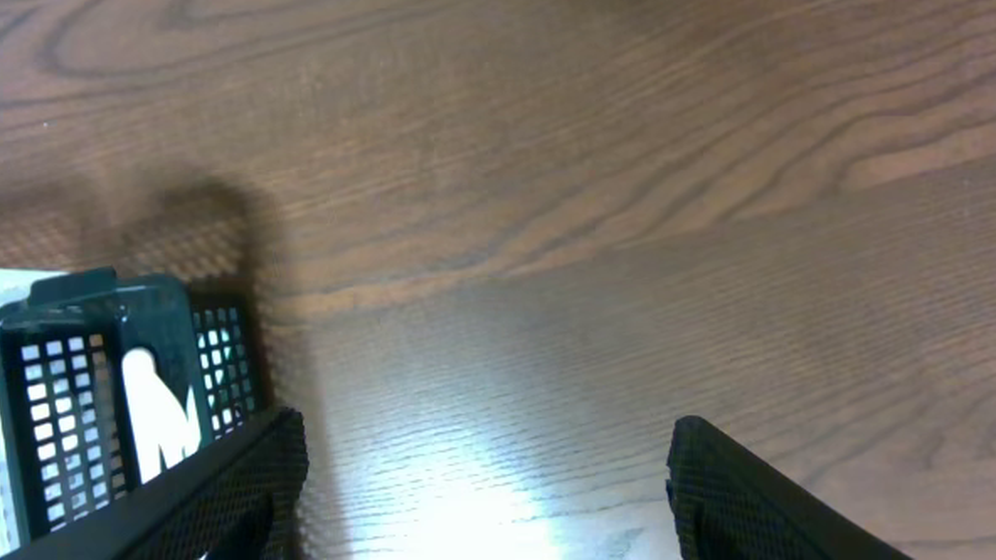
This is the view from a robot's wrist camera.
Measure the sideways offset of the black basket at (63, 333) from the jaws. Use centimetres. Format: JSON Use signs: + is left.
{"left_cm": 27.9}
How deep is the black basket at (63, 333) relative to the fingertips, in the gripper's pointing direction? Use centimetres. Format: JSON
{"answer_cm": 22.9}
